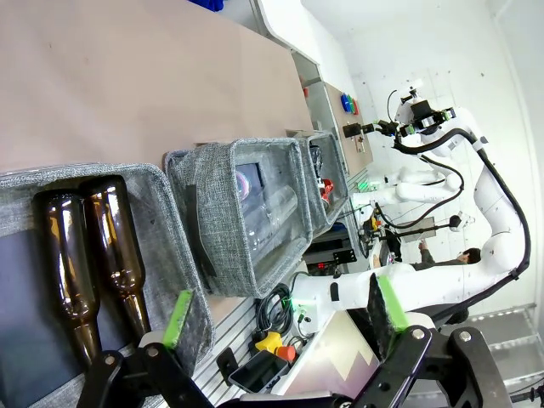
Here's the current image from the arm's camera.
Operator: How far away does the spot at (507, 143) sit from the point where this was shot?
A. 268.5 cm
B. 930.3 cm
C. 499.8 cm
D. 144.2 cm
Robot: A
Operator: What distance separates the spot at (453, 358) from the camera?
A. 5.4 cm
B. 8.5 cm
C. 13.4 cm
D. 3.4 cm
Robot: B
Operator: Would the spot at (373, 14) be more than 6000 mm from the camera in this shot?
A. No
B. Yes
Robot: A
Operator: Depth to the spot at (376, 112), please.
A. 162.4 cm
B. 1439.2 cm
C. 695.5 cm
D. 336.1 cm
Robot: D
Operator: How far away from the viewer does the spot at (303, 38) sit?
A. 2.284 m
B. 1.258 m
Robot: B
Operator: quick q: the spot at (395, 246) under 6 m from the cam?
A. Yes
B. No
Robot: A
